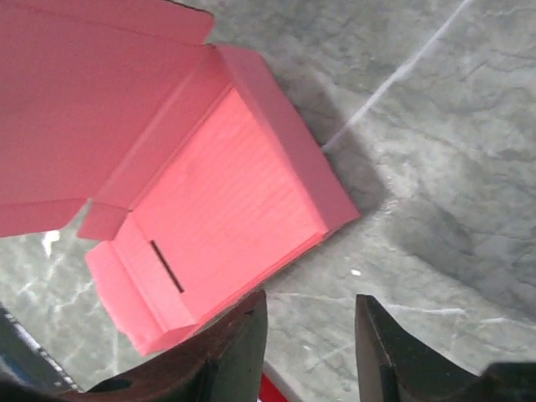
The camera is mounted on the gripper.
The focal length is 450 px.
whats the distance gripper tips -> the cardboard near (112, 113)
(in m) Format: JSON
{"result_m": 0.110}
